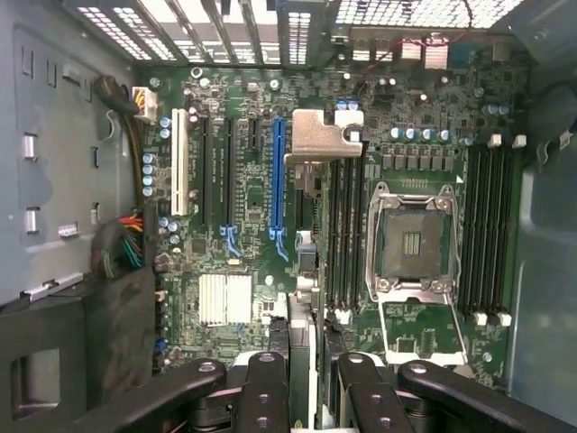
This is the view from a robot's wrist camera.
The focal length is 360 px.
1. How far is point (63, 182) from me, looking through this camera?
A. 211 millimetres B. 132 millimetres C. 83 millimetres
A.
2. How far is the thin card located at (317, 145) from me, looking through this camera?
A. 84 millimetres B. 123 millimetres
B.
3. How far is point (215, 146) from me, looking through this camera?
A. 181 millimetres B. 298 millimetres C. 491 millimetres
B.
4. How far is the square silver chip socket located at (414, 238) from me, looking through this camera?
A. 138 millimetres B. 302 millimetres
B.
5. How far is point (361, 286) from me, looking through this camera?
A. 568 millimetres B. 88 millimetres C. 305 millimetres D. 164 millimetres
C.
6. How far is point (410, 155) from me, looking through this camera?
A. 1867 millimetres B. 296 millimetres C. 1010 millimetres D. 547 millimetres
B.
